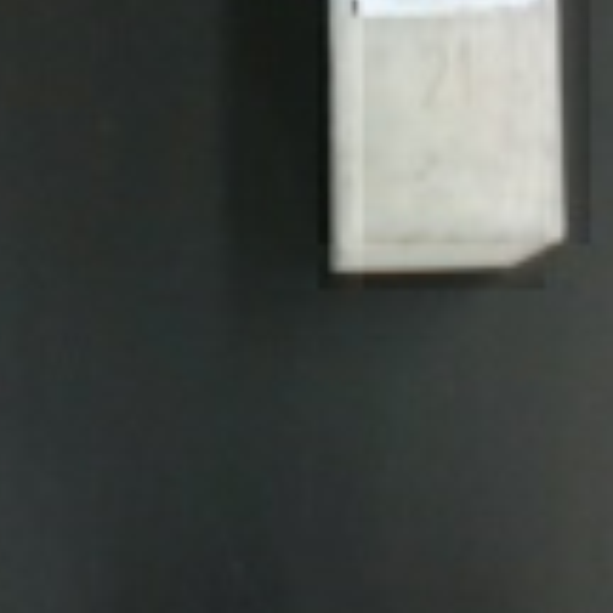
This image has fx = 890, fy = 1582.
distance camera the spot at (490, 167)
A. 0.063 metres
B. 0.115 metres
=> B
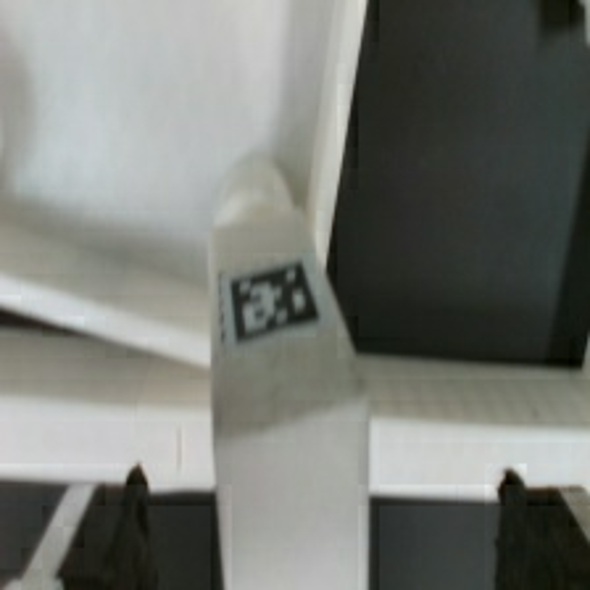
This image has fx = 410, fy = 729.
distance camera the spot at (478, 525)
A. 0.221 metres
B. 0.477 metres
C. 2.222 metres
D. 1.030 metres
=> A
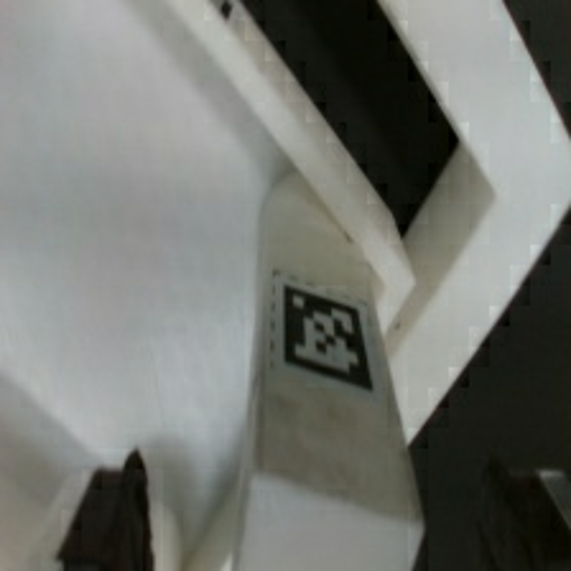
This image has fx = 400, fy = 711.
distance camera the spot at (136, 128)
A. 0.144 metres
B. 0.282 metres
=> A
